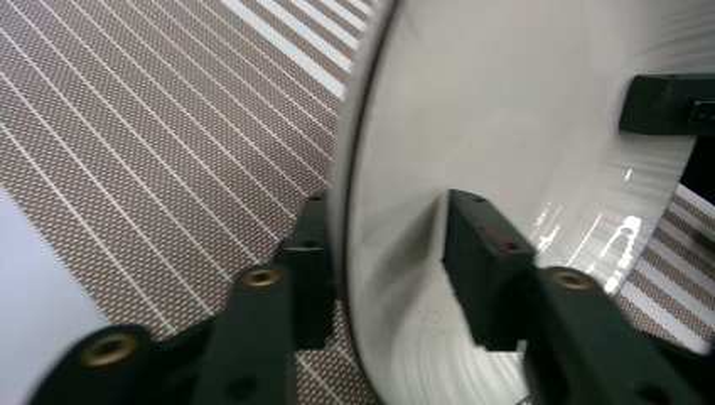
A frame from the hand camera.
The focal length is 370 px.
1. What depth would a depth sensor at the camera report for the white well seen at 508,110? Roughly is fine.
About 117 millimeters.
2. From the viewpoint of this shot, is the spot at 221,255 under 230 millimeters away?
Yes.
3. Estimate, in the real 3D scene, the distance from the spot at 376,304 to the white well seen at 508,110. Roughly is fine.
About 74 millimeters.
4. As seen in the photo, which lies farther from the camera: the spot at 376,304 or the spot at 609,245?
The spot at 609,245.
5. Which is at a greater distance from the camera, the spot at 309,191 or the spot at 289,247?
The spot at 309,191.
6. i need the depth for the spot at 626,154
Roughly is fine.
About 158 millimeters.
